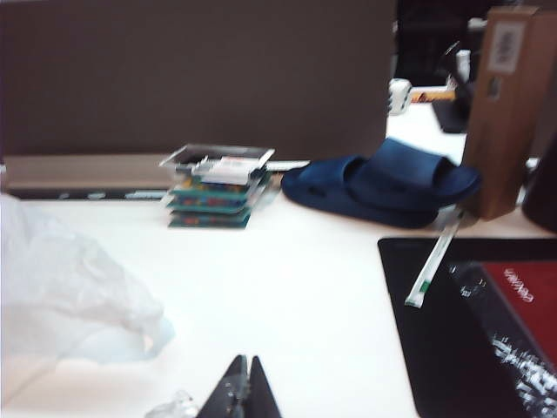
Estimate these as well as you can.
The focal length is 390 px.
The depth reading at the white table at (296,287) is 49 cm.
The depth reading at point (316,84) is 72 cm.
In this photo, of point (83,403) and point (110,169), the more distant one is point (110,169).
